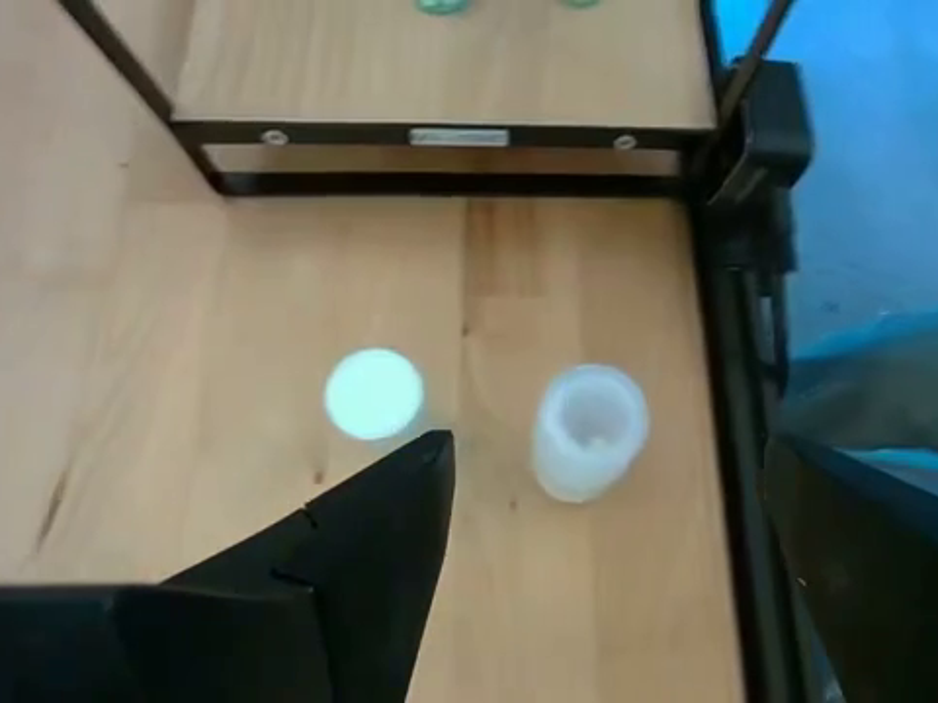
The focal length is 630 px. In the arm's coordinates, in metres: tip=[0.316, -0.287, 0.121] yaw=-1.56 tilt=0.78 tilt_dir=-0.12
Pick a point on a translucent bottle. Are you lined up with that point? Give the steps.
Translucent bottle: pixel (591, 430)
Where the gripper would land if it went straight down: (538, 556)
Offset right in the image ≈ 0.008 m
Offset up in the image ≈ 0.027 m
Image right, in the arm's axes = (cos(yaw), sin(yaw)) = (cos(-1.56), sin(-1.56)) = (0.011, -1.000)
Image up, in the arm's axes = (-sin(yaw), cos(yaw)) = (1.000, 0.011)
Move = offset right × image right + offset up × image up = 0.008 × (0.011, -1.000) + 0.027 × (1.000, 0.011) = (0.027, -0.008) m
New position = tip + move = (0.316, -0.287) + (0.027, -0.008) = (0.343, -0.295) m
Length of the move = √(0.027² + (-0.008)²) = 0.028 m
Lined up (within 0.02 m)? 0.028 ≥ 0.02, so no
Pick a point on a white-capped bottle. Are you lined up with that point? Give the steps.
White-capped bottle: pixel (374, 393)
Where the gripper would land if it went straight down: (538, 556)
Offset right in the image ≈ -0.053 m
Offset up in the image ≈ 0.036 m
Image right, in the arm's axes = (cos(yaw), sin(yaw)) = (cos(-1.56), sin(-1.56)) = (0.011, -1.000)
Image up, in the arm's axes = (-sin(yaw), cos(yaw)) = (1.000, 0.011)
Move = offset right × image right + offset up × image up = -0.053 × (0.011, -1.000) + 0.036 × (1.000, 0.011) = (0.035, 0.053) m
New position = tip + move = (0.316, -0.287) + (0.035, 0.053) = (0.351, -0.234) m
Length of the move = √(0.035² + 0.053²) = 0.064 m
Lined up (within 0.02 m)? 0.064 ≥ 0.02, so no
